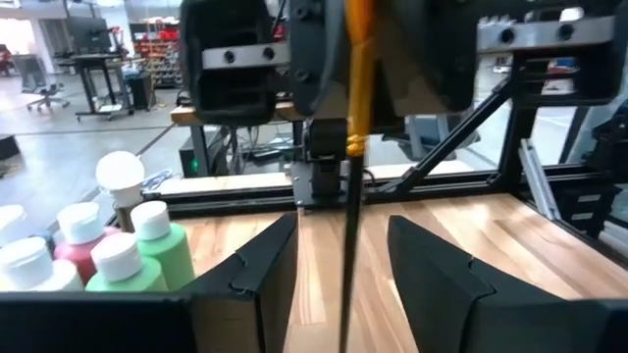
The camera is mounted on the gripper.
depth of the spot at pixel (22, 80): 4.80 m
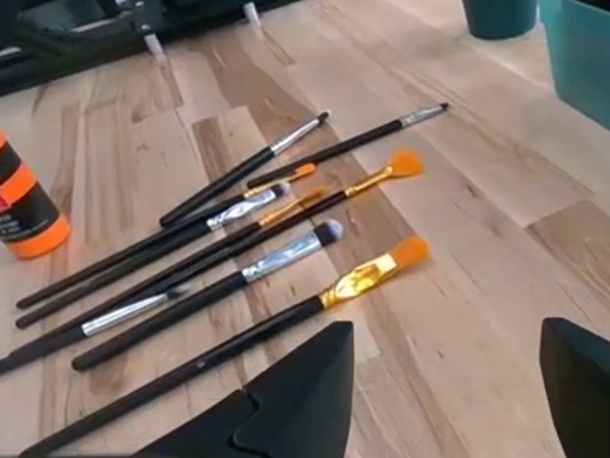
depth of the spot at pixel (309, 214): 0.30 m
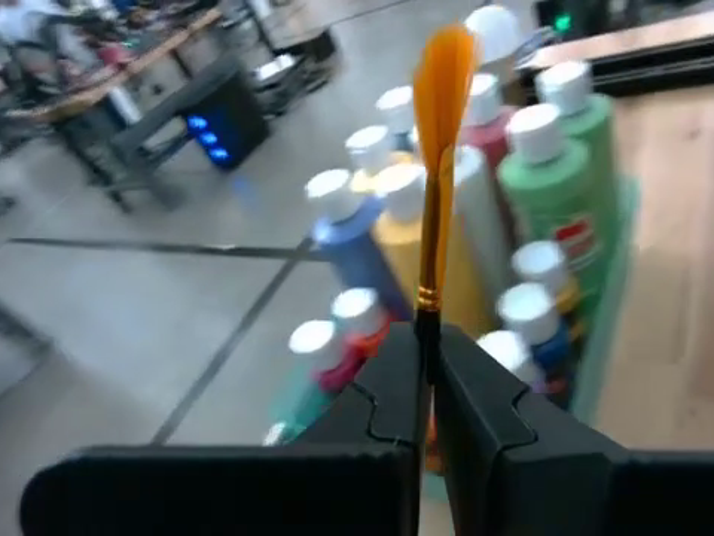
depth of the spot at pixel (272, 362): 1.80 m
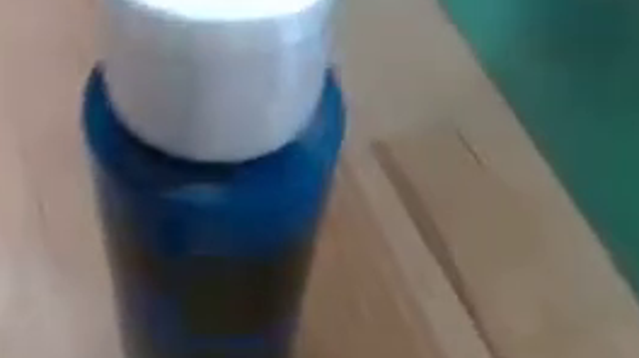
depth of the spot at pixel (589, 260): 0.19 m
